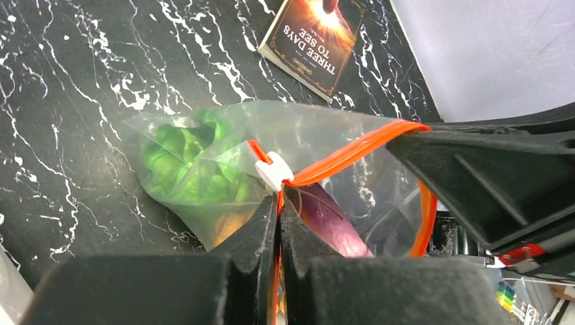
Would you say the spot at (x=502, y=160) or the spot at (x=183, y=84) is farther from the camera? Reply in plain English. Of the spot at (x=502, y=160) and the spot at (x=183, y=84), the one with the larger depth is the spot at (x=183, y=84).
Would you say the spot at (x=333, y=99) or the spot at (x=425, y=144) is farther from the camera? Reply in plain English. Of the spot at (x=333, y=99) and the spot at (x=425, y=144), the one with the larger depth is the spot at (x=333, y=99).
Would you say the spot at (x=399, y=158) or the spot at (x=428, y=99) is farther from the camera? Reply in plain English. Of the spot at (x=399, y=158) and the spot at (x=428, y=99), the one with the larger depth is the spot at (x=428, y=99).
